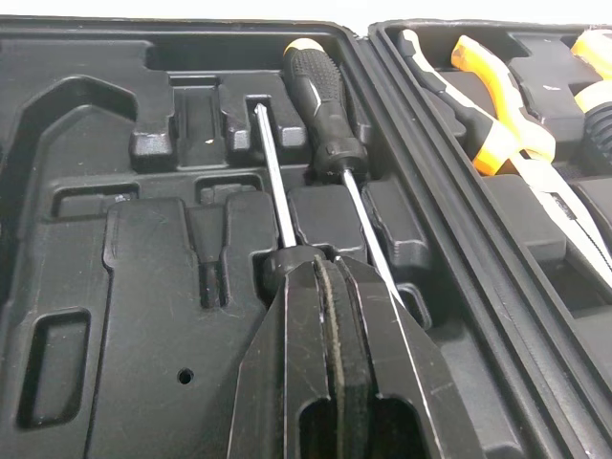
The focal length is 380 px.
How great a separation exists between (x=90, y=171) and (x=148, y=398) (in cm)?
9.3

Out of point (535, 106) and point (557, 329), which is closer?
point (557, 329)

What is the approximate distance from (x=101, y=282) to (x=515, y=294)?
4.85 inches

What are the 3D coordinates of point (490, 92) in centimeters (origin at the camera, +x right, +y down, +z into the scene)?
(8.8, -6.7, 17.9)

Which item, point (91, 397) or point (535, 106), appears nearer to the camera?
point (91, 397)

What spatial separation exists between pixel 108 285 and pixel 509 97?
0.592 ft

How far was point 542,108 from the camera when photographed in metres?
0.169

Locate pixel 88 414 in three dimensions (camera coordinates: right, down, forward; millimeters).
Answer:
(-54, 46, 93)

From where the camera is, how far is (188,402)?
8.9cm

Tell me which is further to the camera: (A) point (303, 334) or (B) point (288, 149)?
(B) point (288, 149)

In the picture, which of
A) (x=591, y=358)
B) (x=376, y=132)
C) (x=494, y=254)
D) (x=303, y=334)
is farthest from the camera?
(x=376, y=132)

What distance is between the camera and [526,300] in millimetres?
106

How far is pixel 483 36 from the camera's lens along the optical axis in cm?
20.7

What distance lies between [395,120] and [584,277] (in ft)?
0.283

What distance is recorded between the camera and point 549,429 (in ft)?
0.288

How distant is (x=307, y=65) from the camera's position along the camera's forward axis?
16.8cm

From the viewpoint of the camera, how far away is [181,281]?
4.28 inches

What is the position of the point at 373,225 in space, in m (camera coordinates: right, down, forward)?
(0.023, -0.002, 0.131)

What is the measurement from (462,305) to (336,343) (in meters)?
0.057

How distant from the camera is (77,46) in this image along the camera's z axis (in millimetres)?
167

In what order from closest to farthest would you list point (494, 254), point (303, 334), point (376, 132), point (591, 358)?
point (303, 334) → point (591, 358) → point (494, 254) → point (376, 132)

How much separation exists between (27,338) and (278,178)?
0.089 metres

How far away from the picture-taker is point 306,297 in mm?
80
